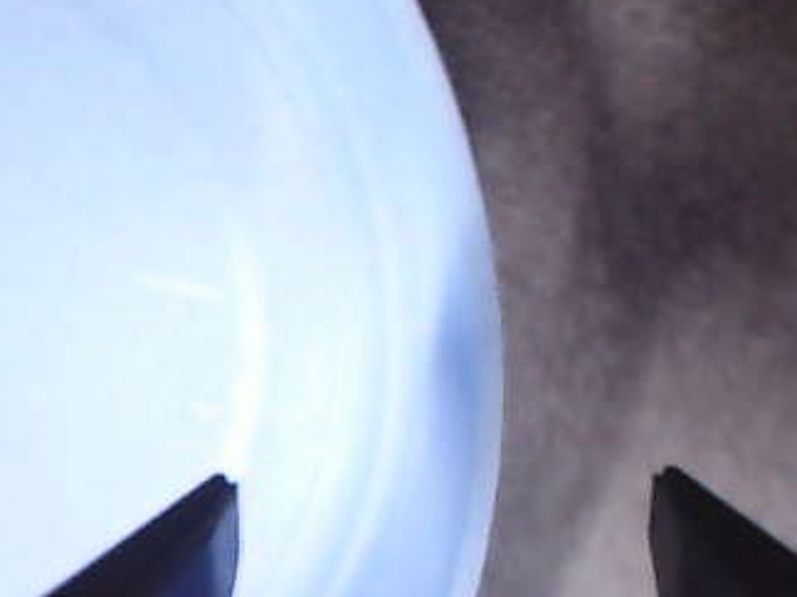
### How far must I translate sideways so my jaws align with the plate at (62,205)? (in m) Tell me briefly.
I'd say 0.059 metres left.

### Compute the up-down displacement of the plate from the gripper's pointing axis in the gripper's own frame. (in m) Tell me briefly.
It's 0.015 metres up.

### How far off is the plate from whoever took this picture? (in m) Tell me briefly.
It's about 0.171 metres away.

